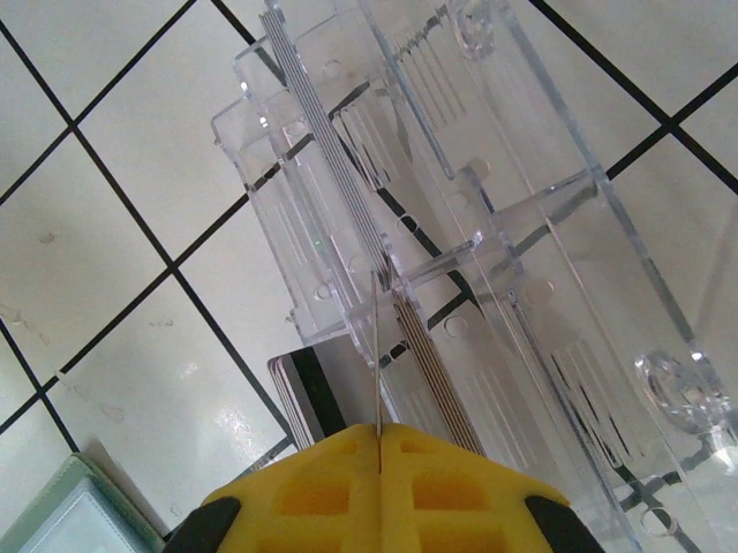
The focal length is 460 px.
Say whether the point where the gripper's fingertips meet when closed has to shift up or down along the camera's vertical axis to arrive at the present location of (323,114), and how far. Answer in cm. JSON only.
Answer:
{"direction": "up", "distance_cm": 8.0}

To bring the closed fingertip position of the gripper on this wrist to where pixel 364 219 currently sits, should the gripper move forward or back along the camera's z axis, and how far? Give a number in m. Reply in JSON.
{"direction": "forward", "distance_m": 0.024}

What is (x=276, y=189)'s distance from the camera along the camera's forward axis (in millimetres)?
209

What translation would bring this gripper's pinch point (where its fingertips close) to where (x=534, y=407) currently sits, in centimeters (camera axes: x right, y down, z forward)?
(6.3, 1.5, 8.6)

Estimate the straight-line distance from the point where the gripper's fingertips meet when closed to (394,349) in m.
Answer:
0.099

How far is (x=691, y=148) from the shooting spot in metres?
0.171

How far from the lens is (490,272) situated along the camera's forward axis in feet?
0.609

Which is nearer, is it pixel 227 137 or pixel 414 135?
pixel 414 135

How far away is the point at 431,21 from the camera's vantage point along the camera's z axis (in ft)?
0.646

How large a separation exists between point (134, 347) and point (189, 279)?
1.77 inches

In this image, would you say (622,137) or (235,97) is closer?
(622,137)

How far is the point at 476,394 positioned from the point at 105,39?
25.7cm

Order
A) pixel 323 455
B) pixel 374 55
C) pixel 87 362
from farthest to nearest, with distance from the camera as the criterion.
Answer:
1. pixel 87 362
2. pixel 374 55
3. pixel 323 455

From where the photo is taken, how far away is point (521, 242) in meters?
0.183

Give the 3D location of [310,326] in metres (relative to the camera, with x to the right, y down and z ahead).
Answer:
(-0.026, 0.020, 0.202)

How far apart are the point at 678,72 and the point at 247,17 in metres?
0.189

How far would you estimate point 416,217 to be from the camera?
0.636ft

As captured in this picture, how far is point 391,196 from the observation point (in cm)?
19.7

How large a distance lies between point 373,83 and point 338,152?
0.321 ft

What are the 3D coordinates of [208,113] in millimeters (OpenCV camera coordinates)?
(-78, -82, 220)

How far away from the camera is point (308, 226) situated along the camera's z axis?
0.670 feet

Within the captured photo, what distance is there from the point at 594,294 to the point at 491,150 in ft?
0.232

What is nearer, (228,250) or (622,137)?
(622,137)

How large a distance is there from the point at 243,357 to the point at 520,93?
0.166 metres

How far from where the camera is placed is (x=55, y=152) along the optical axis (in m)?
0.241

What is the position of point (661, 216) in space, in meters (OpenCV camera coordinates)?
(0.112, -0.025, 0.172)

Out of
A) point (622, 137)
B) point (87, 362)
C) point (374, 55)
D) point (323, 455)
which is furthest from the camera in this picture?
point (87, 362)
